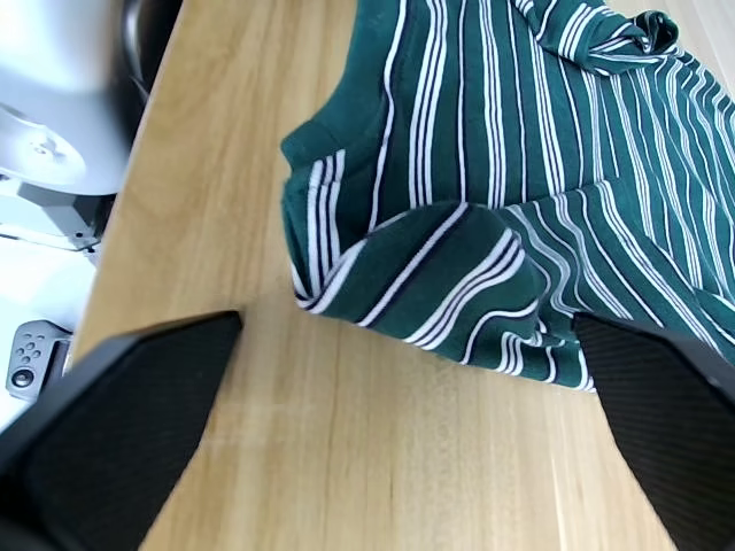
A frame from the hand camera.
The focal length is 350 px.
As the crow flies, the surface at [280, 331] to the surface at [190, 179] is 57 millimeters.
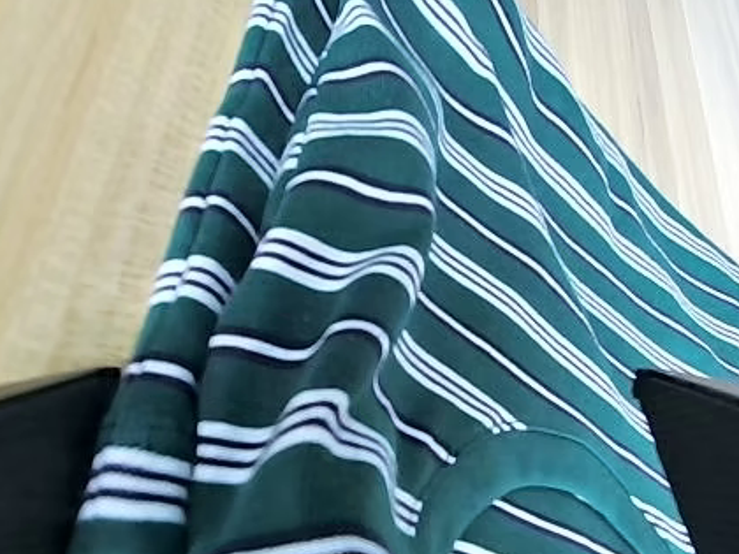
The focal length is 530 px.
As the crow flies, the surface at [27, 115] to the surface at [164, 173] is 29 millimeters.
